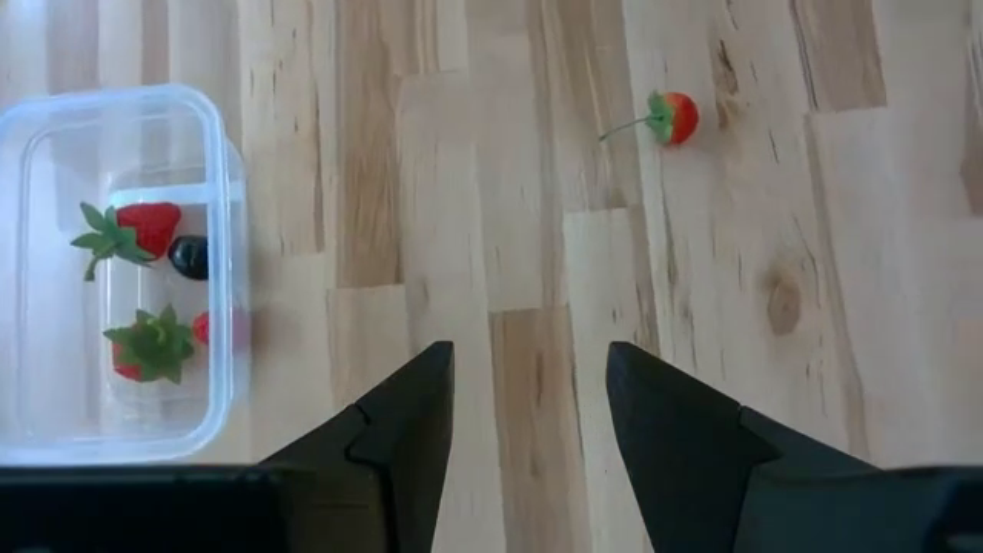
In the gripper's forward direction, the gap from the tips to the tupperware measures 20.5 cm.
Compared with the jaws, the tupperware is off to the left.
The lateral move that lines the hand up with the strawberry located at column 131, row 235 is 21.0 cm to the left.
Looking down the gripper's axis, the fingertips are behind the strawberry located at column 131, row 235 by 16.5 cm.
In the gripper's camera frame, the direction toward the tupperware is up.
